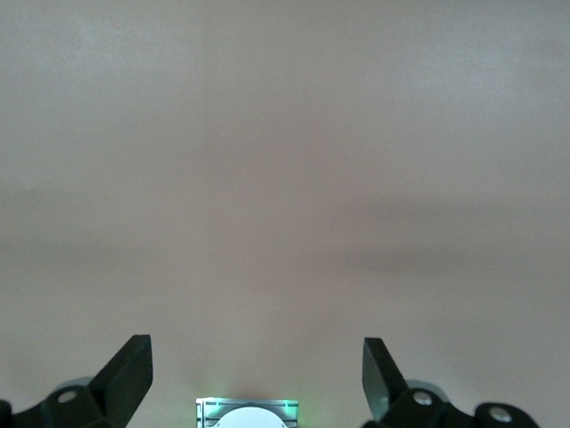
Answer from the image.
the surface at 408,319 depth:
0.651 meters
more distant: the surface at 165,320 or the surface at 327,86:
the surface at 165,320
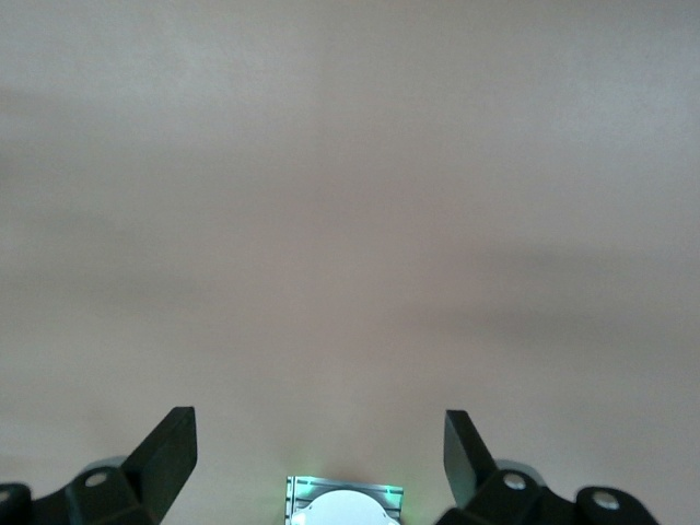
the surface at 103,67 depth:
0.533 meters
